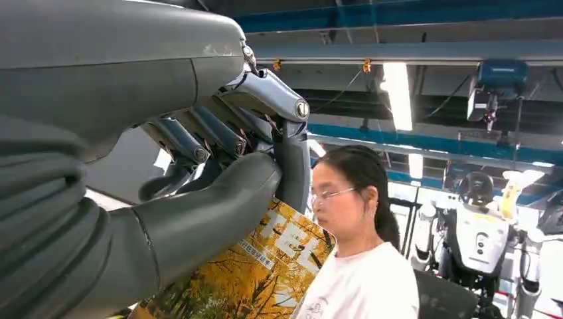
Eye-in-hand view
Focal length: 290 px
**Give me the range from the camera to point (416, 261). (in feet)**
5.3 feet

